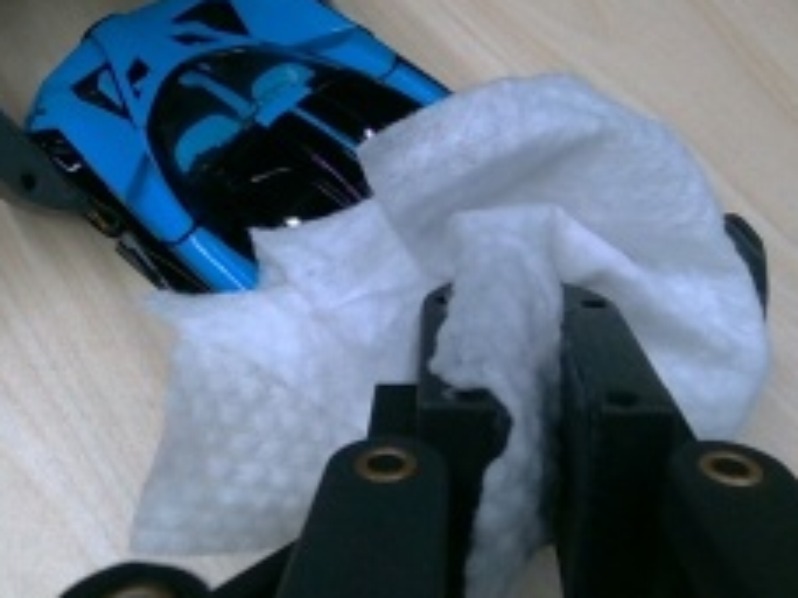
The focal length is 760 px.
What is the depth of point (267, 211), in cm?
13.6
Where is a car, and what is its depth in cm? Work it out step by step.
Position in the image: (218, 96)
Edges: (118, 238), (322, 3)
Span in the image = √((322 − 118)² + (238 − 3)²) = 311 px
Actual span ≈ 6.5 cm
Depth = focal length × actual span ÷ span in the image = 760 × 6.5 ÷ 311 = 15.9 cm
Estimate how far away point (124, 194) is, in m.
0.137
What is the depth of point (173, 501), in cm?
9.9
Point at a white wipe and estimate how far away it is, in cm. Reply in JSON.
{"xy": [544, 190], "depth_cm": 8.9}
